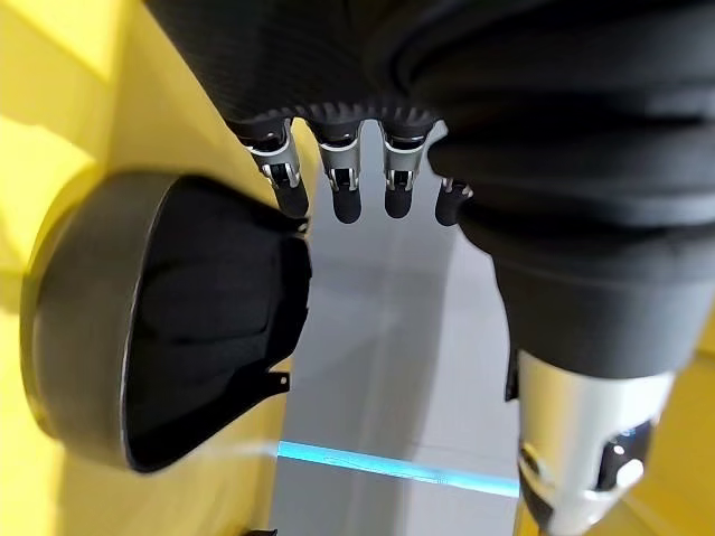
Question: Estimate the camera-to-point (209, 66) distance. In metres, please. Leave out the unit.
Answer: 0.080

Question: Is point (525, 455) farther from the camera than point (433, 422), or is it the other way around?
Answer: point (433, 422)

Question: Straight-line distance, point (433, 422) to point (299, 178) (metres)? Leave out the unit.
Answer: 0.631

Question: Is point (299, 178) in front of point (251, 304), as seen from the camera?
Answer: yes

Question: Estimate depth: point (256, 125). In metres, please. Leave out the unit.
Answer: 0.116

